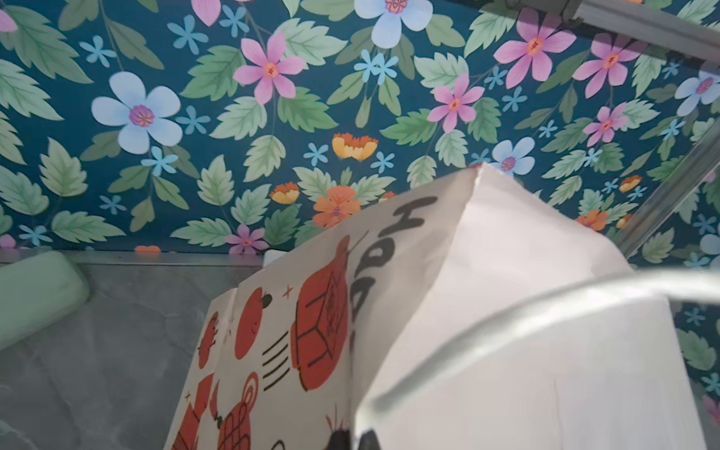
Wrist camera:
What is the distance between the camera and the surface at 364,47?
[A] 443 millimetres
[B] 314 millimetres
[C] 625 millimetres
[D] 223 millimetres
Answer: [A] 443 millimetres
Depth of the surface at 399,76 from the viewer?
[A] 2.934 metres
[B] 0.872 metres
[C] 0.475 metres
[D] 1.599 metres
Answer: [C] 0.475 metres
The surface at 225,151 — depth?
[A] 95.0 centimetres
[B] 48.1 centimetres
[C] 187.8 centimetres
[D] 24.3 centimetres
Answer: [B] 48.1 centimetres
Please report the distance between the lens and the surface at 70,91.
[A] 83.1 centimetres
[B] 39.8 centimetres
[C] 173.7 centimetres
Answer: [B] 39.8 centimetres
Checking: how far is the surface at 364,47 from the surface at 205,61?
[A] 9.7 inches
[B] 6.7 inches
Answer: [B] 6.7 inches
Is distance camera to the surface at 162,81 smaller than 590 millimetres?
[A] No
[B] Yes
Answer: [B] Yes
